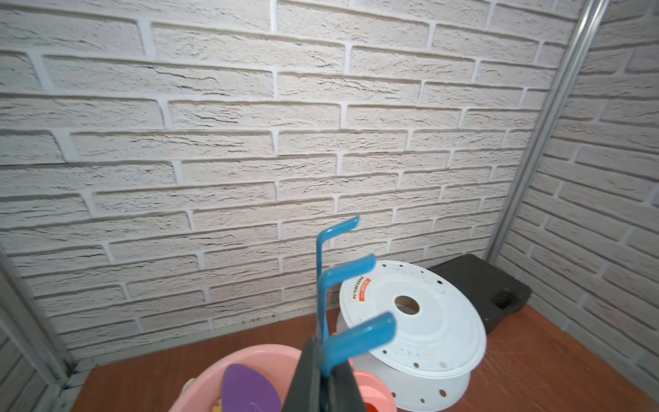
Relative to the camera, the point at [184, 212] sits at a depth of 44.5 centimeters.
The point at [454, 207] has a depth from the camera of 67.9 centimeters.
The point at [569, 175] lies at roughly 59.9 centimeters from the camera.
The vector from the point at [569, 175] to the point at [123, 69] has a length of 97.1 centimeters.
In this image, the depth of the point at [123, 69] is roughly 33.7 centimeters.
